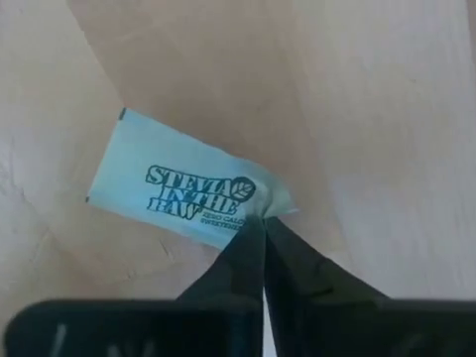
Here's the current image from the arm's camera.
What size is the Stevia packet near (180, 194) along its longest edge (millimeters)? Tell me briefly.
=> About 52 mm, I think.
